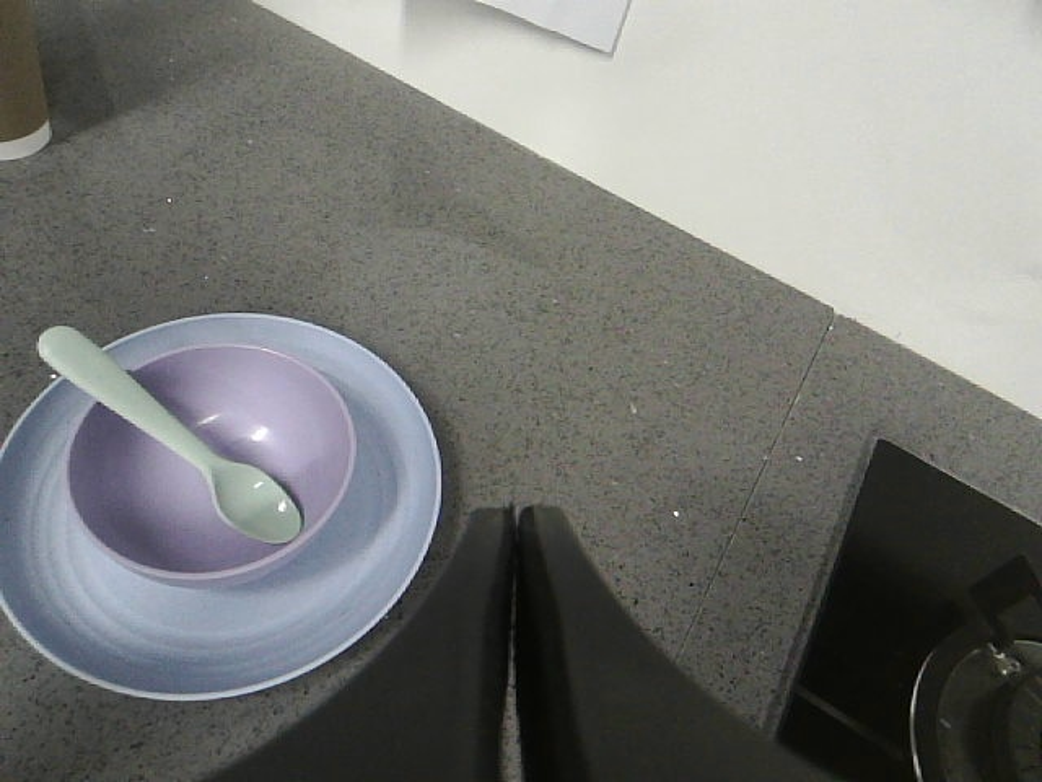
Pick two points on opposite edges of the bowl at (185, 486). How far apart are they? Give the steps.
Physical size ≈ 13.4 cm
Opposite edges: (109, 554), (316, 372)
Apparent size = √((316 - 109)² + (554 - 372)²) = 276 px
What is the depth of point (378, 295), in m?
0.554
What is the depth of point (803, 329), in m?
0.614
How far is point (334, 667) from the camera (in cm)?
39.3
